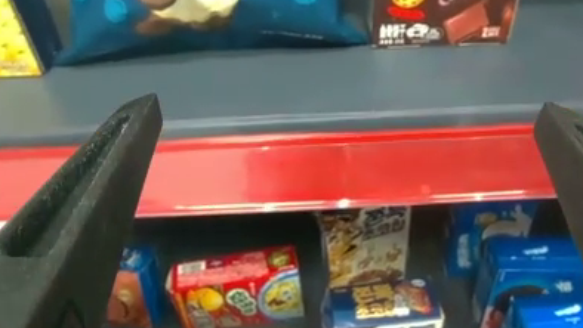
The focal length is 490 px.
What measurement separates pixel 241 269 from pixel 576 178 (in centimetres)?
52.1

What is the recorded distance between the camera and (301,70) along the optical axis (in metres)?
0.305

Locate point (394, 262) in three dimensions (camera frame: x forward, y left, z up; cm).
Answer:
(63.6, -13.2, -12.6)

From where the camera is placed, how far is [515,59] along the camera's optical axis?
30.3 cm

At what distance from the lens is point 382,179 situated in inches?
10.50

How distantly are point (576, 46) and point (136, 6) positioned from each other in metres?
0.277

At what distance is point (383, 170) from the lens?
26.5 centimetres

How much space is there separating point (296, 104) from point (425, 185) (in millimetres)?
84

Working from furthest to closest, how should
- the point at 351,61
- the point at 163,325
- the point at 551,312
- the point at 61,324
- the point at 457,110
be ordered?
the point at 163,325 → the point at 551,312 → the point at 351,61 → the point at 457,110 → the point at 61,324

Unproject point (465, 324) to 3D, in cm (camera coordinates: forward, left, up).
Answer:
(60.4, -21.3, -19.7)

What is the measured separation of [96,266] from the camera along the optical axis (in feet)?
0.301

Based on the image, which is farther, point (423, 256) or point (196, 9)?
point (423, 256)

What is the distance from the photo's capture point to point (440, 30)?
1.024 ft

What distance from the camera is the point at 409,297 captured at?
47.0 cm

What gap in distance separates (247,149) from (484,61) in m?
0.160

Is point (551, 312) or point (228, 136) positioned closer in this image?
point (228, 136)

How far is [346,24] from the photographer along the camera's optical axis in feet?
1.020

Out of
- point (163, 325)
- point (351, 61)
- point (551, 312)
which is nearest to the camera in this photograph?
point (351, 61)

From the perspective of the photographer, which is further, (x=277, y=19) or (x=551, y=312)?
(x=551, y=312)

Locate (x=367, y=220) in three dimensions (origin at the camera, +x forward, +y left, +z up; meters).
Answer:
(0.582, -0.090, -0.067)

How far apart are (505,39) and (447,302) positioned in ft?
1.333

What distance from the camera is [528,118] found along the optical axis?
0.863 ft

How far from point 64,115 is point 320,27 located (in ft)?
0.524
